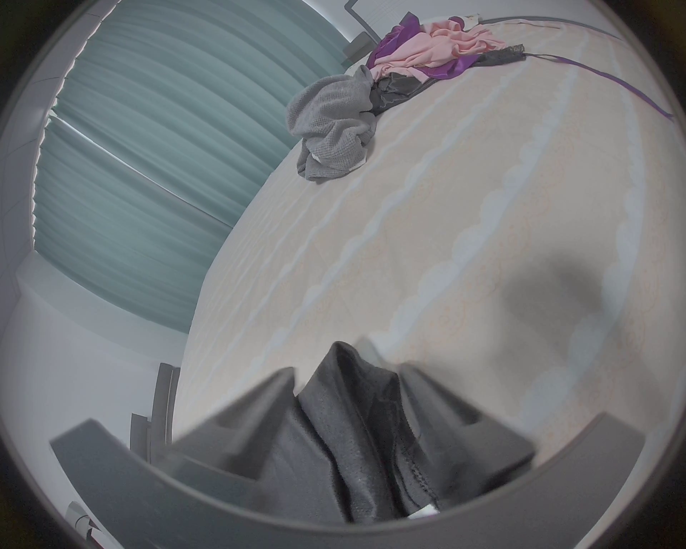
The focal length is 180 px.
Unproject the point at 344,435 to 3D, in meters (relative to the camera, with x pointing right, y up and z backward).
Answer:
(0.001, -0.081, -0.075)

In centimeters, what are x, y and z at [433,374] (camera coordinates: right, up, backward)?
(4.3, -4.8, -7.6)

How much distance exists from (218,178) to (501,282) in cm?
163.0

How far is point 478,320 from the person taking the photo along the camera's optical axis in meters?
0.073

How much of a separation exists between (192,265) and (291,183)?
1.691m

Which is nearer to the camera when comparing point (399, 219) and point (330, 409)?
point (330, 409)

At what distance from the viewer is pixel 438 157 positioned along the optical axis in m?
0.131

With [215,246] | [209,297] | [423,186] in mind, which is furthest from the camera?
[215,246]

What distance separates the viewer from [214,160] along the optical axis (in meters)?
1.040

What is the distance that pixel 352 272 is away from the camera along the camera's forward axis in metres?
0.143

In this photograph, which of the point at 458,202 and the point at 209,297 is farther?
the point at 209,297

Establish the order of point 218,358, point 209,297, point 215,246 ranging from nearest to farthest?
point 218,358
point 209,297
point 215,246

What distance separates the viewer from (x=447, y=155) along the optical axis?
4.92 inches

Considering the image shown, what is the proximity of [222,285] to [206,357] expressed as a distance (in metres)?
0.219

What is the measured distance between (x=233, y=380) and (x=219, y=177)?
4.854 feet

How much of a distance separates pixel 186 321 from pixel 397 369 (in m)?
2.733

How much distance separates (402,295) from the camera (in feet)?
0.348

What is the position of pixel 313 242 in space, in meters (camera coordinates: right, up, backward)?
(-0.034, 0.036, -0.207)

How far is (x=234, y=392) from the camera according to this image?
0.195m

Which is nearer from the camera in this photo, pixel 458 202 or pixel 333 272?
pixel 458 202

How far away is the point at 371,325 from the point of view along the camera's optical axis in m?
0.112

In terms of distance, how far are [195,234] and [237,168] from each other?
0.683 m

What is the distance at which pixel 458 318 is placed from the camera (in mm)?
80
